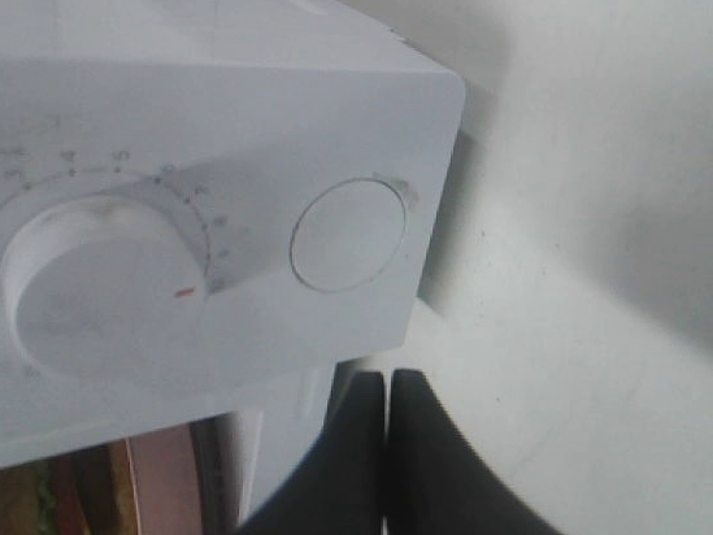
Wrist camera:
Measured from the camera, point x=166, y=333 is one hundred forty-four millimetres away.
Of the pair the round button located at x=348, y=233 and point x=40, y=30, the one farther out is the round button located at x=348, y=233.
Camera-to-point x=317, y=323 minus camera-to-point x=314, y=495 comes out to one hundred twelve millimetres.
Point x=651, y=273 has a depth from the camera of one hundred forty-nine millimetres.
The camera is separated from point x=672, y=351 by one hundred forty-seven millimetres.
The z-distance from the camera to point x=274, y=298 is one hundred seventy-six millimetres.
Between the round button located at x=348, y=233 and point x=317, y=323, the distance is thirty millimetres.
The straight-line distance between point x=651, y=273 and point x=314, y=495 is one hundred six millimetres.
